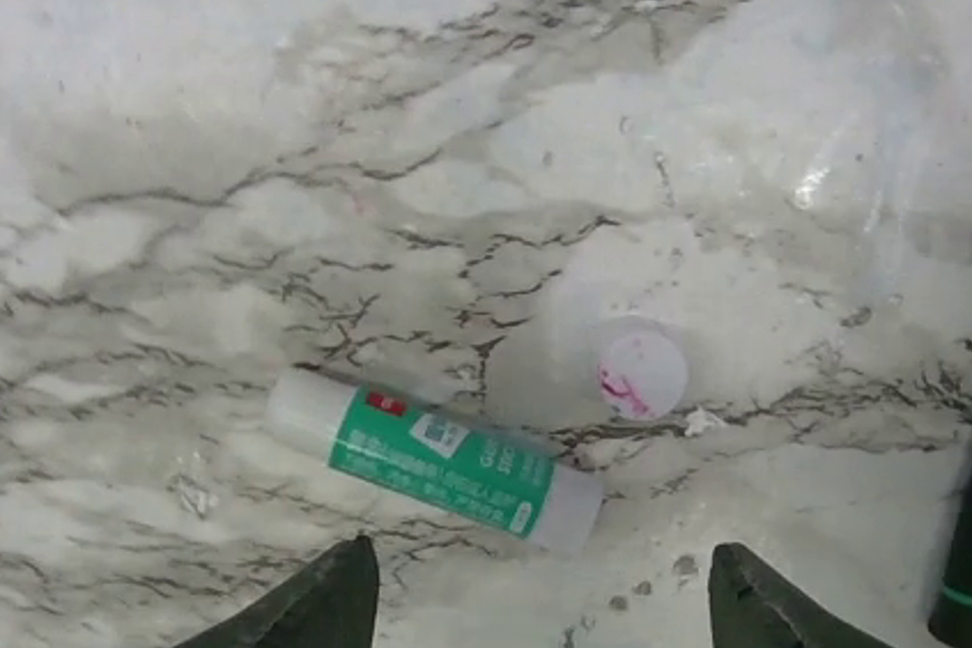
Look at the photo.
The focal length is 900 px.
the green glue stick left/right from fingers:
left 0.033m
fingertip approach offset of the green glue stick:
0.046m
